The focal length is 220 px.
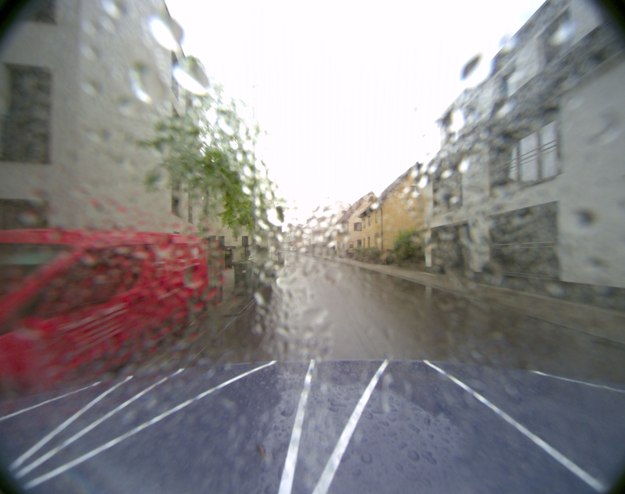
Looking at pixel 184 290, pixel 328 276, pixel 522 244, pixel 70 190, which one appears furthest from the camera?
pixel 328 276

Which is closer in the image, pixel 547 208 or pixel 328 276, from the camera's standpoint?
pixel 547 208

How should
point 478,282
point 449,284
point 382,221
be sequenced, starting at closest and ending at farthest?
point 478,282 → point 449,284 → point 382,221

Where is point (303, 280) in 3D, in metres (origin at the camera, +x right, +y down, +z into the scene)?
(-0.50, 1.61, 11.32)

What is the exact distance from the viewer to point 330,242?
51118 millimetres

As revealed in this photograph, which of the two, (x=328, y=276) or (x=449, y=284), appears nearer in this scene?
(x=449, y=284)

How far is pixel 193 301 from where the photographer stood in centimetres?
391

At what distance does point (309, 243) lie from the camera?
64.6 metres

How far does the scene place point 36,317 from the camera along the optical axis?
69.4 inches

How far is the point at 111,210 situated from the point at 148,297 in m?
5.88

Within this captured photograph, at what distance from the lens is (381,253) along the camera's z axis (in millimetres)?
21393

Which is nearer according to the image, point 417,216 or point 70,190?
point 70,190

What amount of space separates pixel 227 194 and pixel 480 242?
9.51 m

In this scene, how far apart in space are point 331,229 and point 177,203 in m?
40.3

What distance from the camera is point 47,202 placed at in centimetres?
520

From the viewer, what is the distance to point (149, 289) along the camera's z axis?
9.76 ft

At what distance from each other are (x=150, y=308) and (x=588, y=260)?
918 cm

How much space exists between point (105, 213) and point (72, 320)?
6379 mm

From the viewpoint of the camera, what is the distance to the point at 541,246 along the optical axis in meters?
6.68

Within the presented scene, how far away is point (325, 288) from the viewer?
363 inches

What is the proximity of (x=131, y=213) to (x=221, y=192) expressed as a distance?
484 centimetres

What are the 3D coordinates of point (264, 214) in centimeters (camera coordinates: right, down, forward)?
(-263, -187, 1173)

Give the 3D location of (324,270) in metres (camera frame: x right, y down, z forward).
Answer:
(0.81, 1.58, 16.97)
